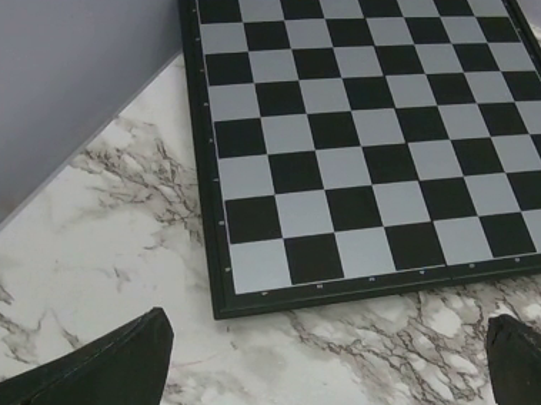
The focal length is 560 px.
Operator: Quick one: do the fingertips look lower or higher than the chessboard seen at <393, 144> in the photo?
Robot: In the photo, the fingertips appear lower than the chessboard seen at <393, 144>.
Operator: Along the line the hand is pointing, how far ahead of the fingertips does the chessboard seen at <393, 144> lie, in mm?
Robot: 261 mm in the pointing direction.
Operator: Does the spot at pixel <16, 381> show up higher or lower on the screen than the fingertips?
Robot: The spot at pixel <16, 381> is lower in the picture.
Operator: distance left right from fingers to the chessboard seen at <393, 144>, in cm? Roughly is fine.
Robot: From here, 4 cm right.
